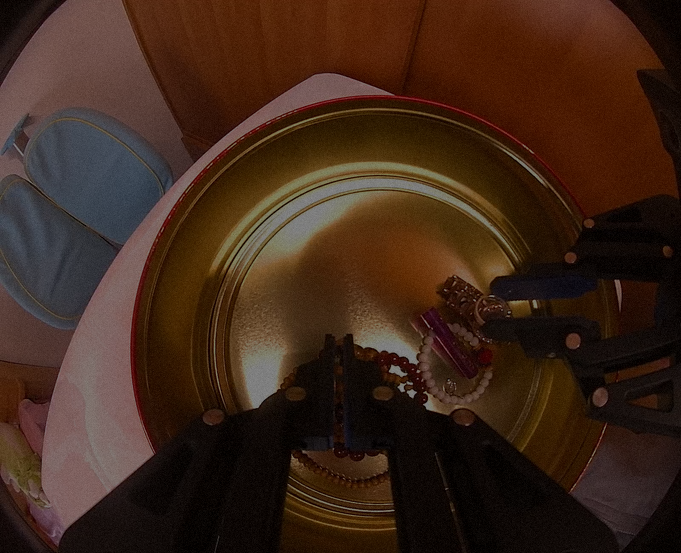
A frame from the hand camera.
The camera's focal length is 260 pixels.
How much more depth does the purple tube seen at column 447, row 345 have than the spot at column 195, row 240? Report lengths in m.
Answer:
about 0.033m
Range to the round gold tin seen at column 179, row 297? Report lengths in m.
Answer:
about 0.116m
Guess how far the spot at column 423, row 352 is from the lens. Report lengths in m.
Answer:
about 0.157m
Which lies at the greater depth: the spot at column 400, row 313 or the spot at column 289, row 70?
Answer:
the spot at column 289, row 70
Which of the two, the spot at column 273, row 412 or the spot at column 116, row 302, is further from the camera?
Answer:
the spot at column 116, row 302
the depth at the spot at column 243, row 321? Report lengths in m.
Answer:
about 0.162m
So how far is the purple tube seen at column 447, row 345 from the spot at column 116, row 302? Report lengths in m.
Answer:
about 0.261m
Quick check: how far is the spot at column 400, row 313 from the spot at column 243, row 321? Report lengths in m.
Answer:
about 0.104m
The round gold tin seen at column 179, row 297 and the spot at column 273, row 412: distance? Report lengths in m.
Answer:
about 0.085m
